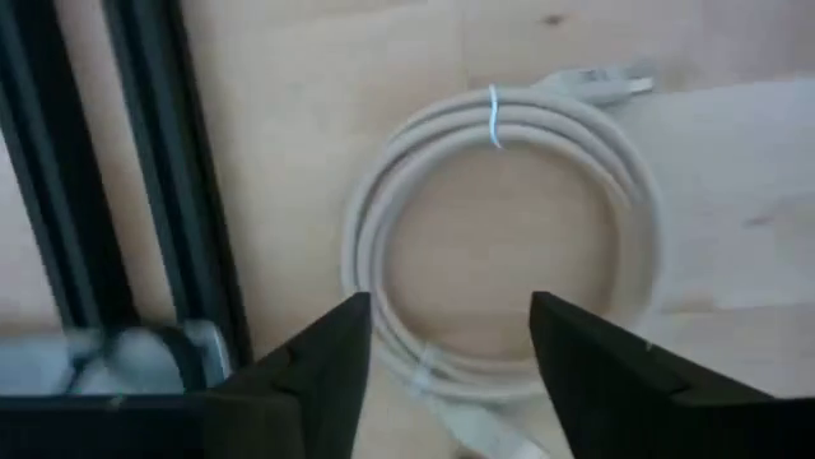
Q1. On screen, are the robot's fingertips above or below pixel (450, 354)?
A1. above

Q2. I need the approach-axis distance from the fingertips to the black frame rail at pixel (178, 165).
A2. roughly 6.8 cm

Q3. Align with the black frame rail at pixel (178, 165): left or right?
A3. left

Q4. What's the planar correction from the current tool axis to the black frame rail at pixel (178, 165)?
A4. 10.4 cm to the left; 2.5 cm up

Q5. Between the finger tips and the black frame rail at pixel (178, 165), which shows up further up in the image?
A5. the black frame rail at pixel (178, 165)

